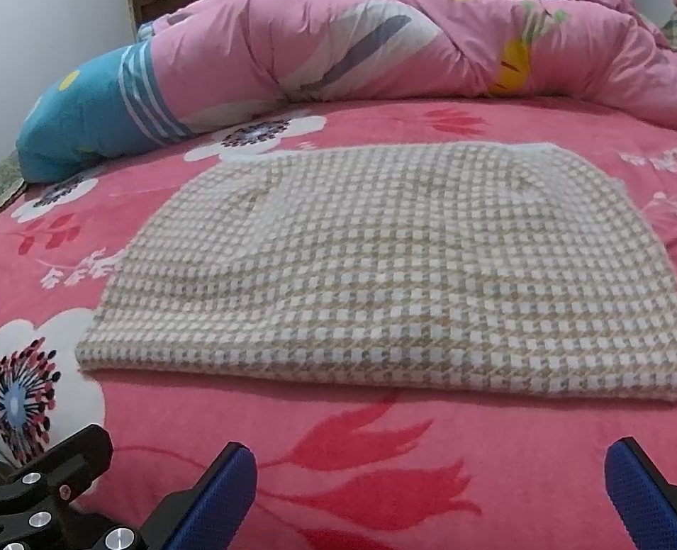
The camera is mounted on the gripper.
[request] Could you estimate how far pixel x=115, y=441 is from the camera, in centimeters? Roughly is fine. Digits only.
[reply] 27
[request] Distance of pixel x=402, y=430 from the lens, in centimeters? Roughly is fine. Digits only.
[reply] 23
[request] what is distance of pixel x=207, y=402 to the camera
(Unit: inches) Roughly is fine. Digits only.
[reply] 11
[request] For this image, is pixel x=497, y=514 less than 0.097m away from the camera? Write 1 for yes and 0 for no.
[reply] 0
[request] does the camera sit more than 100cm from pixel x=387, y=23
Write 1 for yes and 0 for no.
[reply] 0
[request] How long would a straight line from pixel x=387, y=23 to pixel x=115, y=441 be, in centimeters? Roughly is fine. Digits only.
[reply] 77
